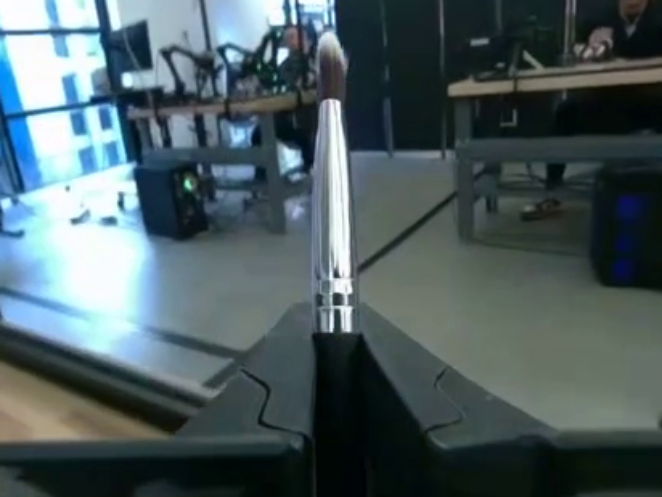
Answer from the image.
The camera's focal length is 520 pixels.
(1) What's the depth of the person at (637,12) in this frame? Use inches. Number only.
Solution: 100.4
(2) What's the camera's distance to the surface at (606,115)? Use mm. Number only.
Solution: 2364
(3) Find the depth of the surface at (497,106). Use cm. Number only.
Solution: 260.1
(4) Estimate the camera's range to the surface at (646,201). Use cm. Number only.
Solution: 210.4
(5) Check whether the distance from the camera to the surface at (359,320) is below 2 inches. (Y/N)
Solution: N.
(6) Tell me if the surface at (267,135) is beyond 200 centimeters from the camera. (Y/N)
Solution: Y.
